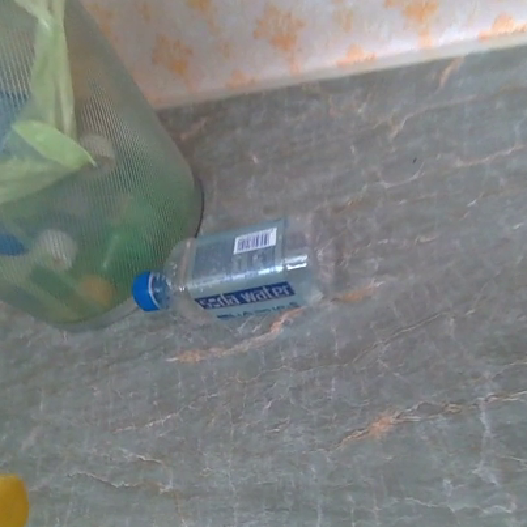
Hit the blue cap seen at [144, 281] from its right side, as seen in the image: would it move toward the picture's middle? no
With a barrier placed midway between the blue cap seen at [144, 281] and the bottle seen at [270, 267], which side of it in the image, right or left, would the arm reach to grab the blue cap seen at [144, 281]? left
